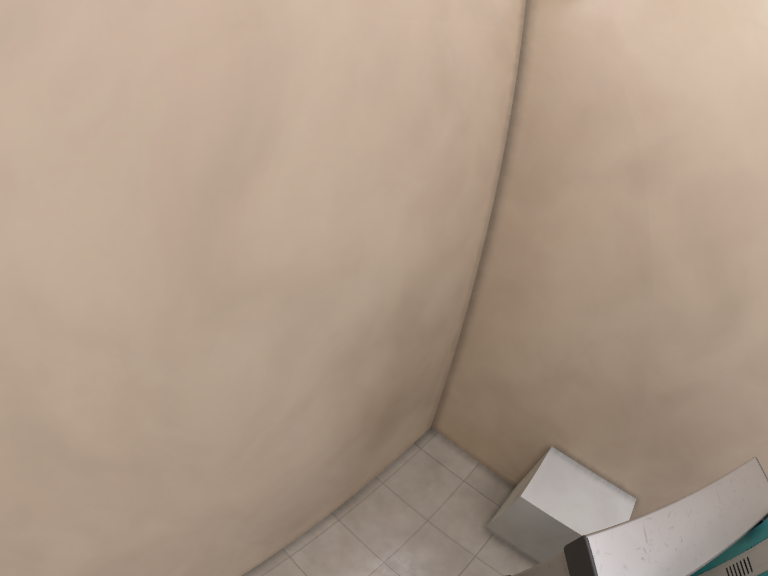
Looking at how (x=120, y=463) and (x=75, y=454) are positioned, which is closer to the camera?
(x=75, y=454)

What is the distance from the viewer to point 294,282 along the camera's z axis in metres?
0.61

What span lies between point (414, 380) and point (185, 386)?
3.010ft

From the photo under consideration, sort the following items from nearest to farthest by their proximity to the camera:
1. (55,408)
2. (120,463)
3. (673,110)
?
(55,408)
(120,463)
(673,110)

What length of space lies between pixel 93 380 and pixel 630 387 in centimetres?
141.9

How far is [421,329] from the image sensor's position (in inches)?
43.81

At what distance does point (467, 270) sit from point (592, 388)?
25.32 inches

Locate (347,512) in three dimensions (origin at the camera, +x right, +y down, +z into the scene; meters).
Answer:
(-0.174, 1.070, 1.383)

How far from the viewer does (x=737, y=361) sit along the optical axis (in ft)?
2.03

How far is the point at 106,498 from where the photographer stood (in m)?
0.44

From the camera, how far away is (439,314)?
116.7cm

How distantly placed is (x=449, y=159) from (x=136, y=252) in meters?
0.70

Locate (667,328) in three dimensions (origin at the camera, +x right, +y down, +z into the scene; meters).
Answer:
(0.864, 0.123, 0.787)

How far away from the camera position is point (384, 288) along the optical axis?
842 millimetres

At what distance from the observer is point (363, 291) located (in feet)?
2.57

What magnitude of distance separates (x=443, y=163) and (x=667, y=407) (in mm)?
1090

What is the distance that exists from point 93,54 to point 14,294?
0.980ft

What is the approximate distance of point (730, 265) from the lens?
0.59 m

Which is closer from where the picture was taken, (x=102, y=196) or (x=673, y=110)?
(x=102, y=196)

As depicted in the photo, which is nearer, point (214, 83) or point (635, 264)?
point (214, 83)

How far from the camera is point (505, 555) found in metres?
1.20

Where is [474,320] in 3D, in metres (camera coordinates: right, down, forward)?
(0.366, 0.131, 1.345)

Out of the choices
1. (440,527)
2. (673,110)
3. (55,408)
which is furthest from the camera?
(440,527)
